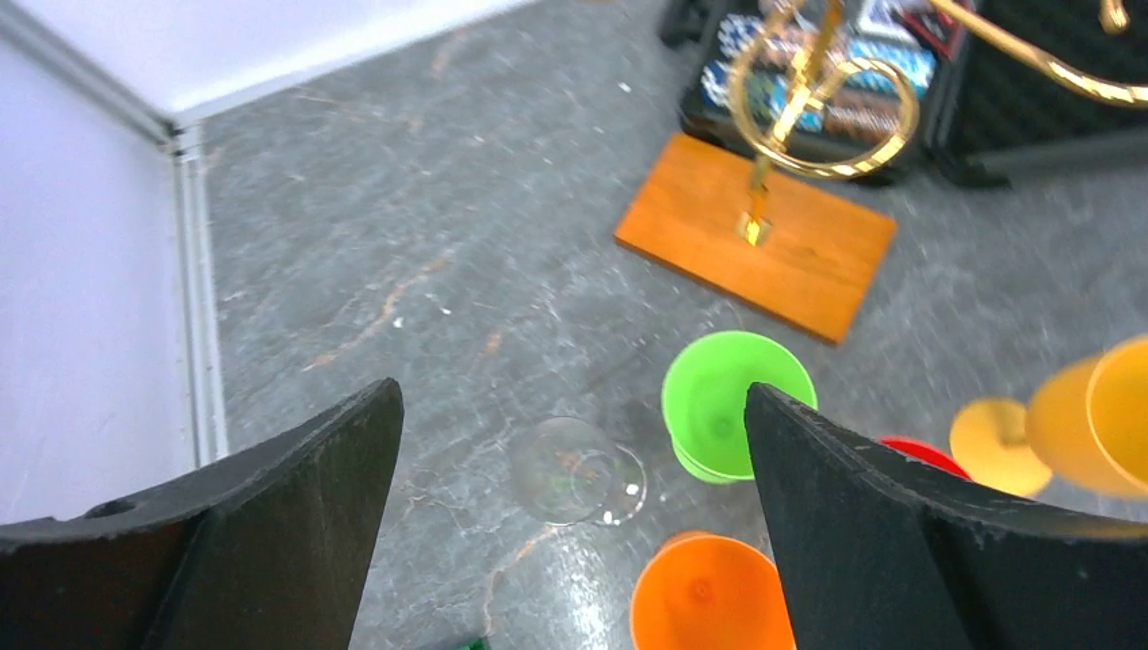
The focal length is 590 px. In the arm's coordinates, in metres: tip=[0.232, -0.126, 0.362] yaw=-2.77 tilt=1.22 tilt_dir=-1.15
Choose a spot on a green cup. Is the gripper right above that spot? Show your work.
Green cup: at (731, 404)
Going straight down, the gripper lands at: (639, 489)
Error right in the image ≈ 0.059 m
Error up in the image ≈ 0.034 m
Image right, in the arm's axes = (cos(yaw), sin(yaw)) = (cos(-2.77), sin(-2.77)) = (-0.932, -0.363)
Image up, in the arm's axes = (-sin(yaw), cos(yaw)) = (0.363, -0.932)
Move = error right * image right + error up * image up = 0.059 * (-0.932, -0.363) + 0.034 * (0.363, -0.932) = (-0.043, -0.053) m
New position = tip + move = (0.232, -0.126) + (-0.043, -0.053) = (0.189, -0.179) m
Distance to move = sqrt((-0.043)^2 + (-0.053)^2) = 0.068 m
Lined up (within 0.02 m)? 0.068 >= 0.02, so no
